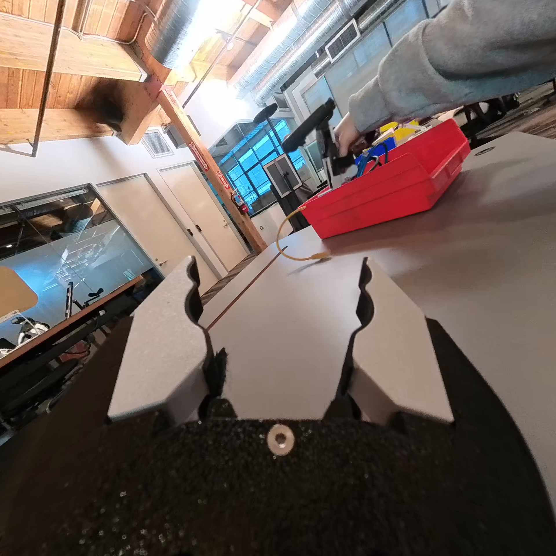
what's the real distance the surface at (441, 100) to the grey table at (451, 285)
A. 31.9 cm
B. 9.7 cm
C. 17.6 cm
A. 31.9 cm
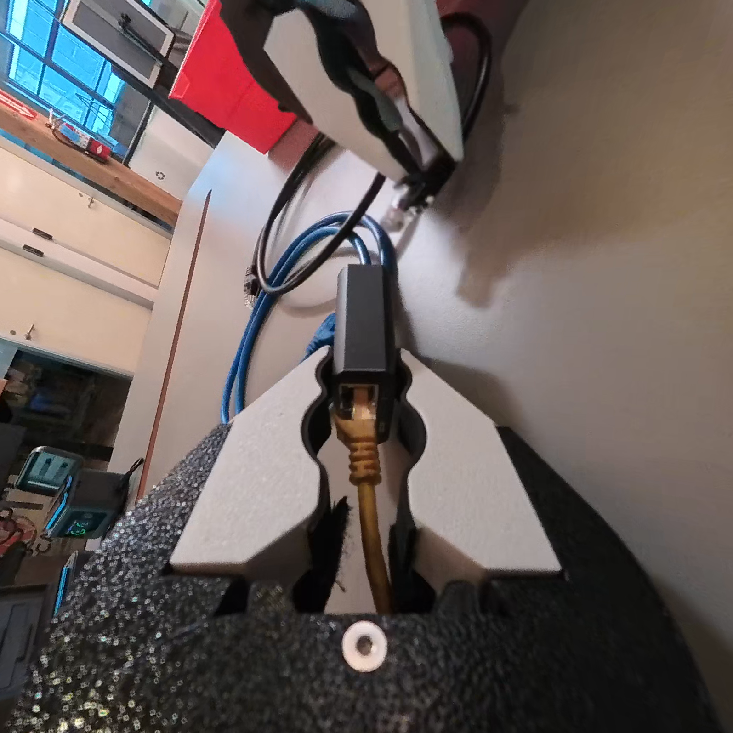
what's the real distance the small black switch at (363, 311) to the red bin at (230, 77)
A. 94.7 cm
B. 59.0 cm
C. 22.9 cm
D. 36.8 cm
D. 36.8 cm
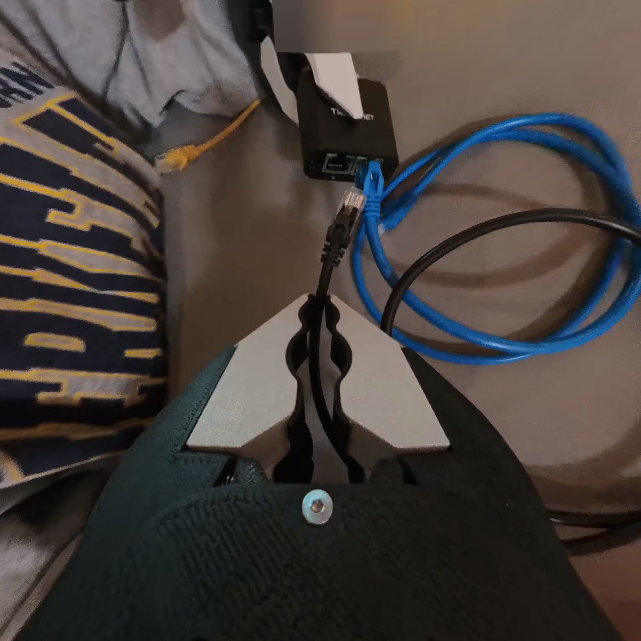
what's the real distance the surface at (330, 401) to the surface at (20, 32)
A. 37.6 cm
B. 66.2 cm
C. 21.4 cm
A. 37.6 cm
